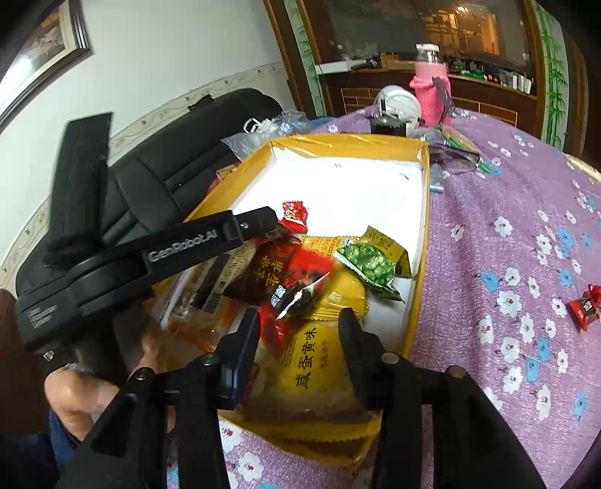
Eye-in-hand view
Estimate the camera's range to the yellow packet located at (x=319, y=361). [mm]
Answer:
~117 millimeters
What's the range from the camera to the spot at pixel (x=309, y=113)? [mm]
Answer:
~1441 millimeters
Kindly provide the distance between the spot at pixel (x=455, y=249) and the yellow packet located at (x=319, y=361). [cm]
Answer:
~15.7 centimeters
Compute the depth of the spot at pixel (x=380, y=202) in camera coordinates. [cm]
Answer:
~23.2 centimeters
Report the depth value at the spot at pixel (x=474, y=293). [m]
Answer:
~0.138 meters
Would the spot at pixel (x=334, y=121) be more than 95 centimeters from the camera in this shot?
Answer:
no
